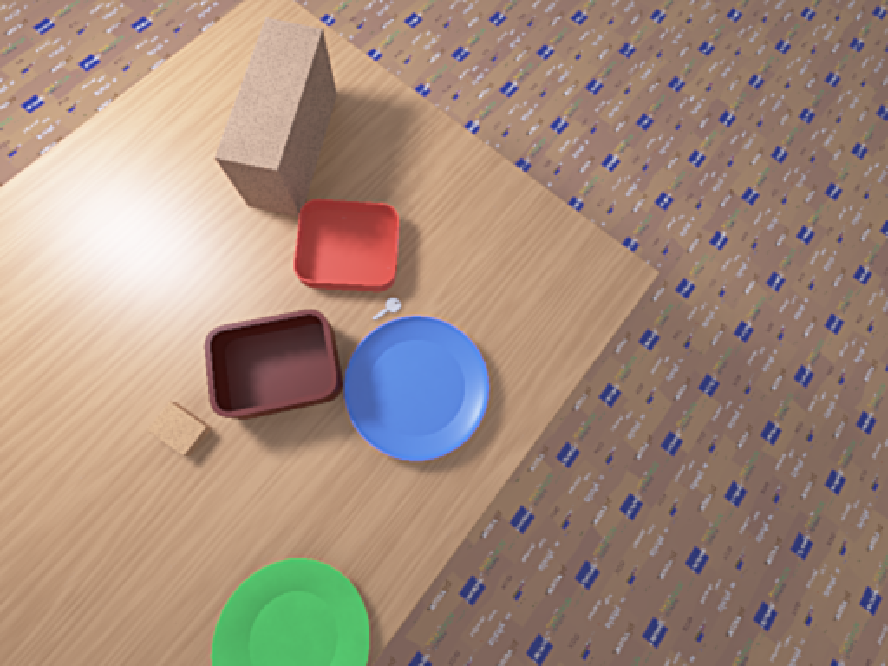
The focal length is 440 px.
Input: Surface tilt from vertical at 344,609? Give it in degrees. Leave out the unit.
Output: 75
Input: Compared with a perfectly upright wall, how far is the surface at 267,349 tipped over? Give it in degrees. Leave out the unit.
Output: 90
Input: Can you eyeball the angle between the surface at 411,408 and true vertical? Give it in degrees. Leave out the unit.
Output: 90
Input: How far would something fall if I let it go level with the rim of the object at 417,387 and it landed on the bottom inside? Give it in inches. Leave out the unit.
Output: 0.7
